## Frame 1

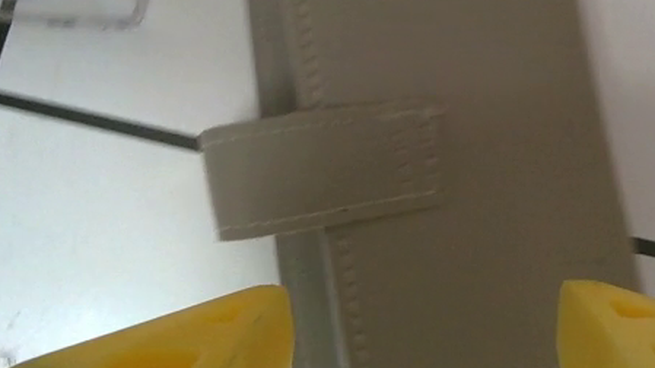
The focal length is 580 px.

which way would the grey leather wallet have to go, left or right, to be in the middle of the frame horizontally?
left
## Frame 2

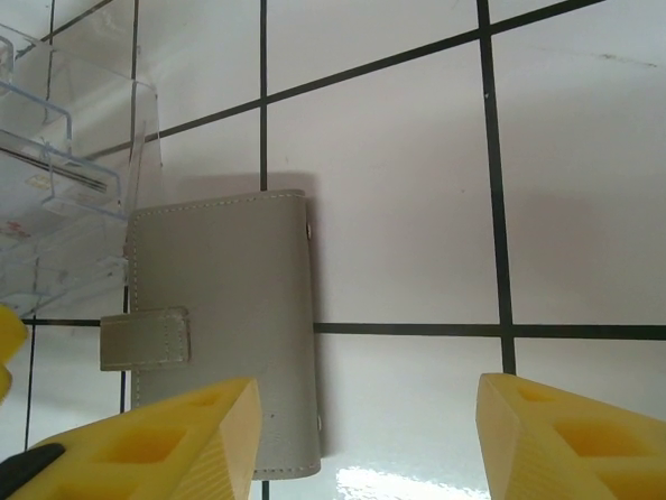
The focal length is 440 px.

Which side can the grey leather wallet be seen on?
left
